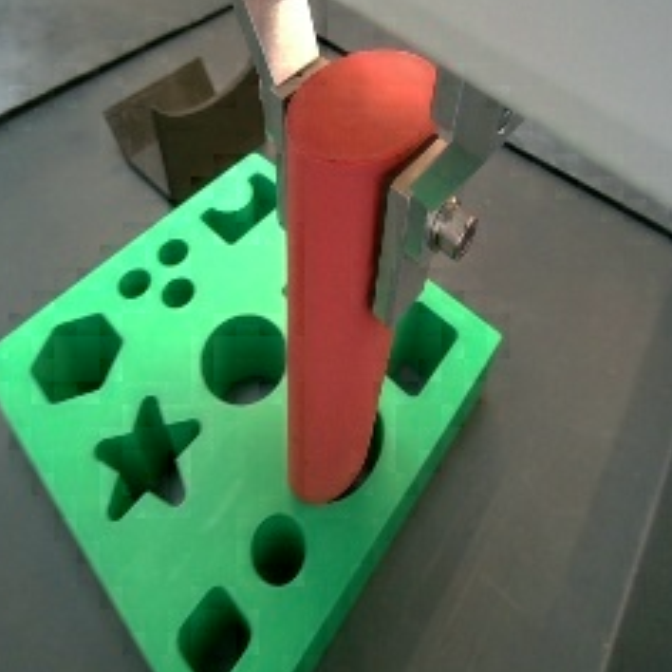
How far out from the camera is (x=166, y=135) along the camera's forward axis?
0.38 metres

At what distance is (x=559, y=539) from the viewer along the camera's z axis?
27.4cm

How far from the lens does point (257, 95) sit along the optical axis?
17.50 inches

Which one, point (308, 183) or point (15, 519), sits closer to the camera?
point (308, 183)

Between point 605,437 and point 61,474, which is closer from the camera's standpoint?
point 61,474

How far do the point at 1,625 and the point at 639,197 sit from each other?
562mm

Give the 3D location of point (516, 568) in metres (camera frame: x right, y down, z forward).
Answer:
(0.106, 0.103, 0.264)

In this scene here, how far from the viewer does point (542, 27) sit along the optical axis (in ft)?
0.20

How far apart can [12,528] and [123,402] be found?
9.6 centimetres

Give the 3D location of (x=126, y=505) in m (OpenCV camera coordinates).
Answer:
(-0.114, 0.069, 0.237)

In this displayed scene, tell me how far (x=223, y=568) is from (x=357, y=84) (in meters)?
0.17

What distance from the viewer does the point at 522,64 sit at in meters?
0.07

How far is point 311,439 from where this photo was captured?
0.614 feet

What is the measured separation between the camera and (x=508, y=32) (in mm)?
64

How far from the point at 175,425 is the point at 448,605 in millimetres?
172

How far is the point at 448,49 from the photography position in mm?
72

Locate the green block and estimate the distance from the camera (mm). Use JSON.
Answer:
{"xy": [81, 431], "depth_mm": 240}

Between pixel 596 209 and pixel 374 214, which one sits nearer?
pixel 374 214

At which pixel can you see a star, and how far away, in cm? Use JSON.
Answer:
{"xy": [140, 459], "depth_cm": 25.4}
